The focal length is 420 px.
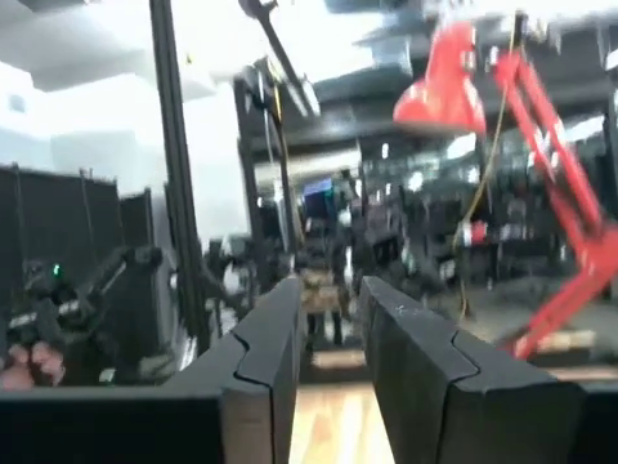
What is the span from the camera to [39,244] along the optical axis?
8.835 feet

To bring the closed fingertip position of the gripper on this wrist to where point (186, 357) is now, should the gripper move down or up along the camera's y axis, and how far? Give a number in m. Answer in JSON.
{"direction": "down", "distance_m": 0.211}

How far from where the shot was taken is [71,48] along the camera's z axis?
337.2 cm

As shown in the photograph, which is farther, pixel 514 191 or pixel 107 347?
pixel 514 191

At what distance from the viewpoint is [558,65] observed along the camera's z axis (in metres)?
4.377

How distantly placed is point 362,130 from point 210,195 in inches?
75.52

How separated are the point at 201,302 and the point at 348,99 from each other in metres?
4.228

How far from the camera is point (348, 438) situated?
1.877 ft

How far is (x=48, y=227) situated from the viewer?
2782mm

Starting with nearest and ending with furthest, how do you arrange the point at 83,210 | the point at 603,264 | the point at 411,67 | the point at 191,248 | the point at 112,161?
the point at 603,264 < the point at 191,248 < the point at 83,210 < the point at 112,161 < the point at 411,67

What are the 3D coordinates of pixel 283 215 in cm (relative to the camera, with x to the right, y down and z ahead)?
(-21.9, -13.9, 362.9)

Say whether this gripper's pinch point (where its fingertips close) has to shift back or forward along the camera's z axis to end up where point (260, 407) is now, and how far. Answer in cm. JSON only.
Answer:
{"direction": "back", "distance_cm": 5.8}

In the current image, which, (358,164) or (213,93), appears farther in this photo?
(358,164)

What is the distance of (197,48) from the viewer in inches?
124.78

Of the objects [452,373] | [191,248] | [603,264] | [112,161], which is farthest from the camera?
[112,161]

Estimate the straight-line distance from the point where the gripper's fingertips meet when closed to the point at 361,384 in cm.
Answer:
69.8

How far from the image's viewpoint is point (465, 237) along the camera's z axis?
453.1cm

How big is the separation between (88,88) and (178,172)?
140.33 inches

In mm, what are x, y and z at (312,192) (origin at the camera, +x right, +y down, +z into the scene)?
(24, -338, 3641)

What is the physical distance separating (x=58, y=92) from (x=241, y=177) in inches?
71.16

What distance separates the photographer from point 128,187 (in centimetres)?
361.6

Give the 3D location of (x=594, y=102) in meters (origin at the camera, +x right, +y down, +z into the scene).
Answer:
(2.901, -1.318, 4.330)

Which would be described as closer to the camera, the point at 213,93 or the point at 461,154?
the point at 213,93

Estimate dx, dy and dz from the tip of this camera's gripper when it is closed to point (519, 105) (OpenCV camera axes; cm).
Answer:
(23.4, -16.4, 37.9)

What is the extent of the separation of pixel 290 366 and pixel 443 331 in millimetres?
29

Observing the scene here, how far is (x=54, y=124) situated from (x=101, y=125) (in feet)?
1.340

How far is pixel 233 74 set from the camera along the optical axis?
12.054 feet
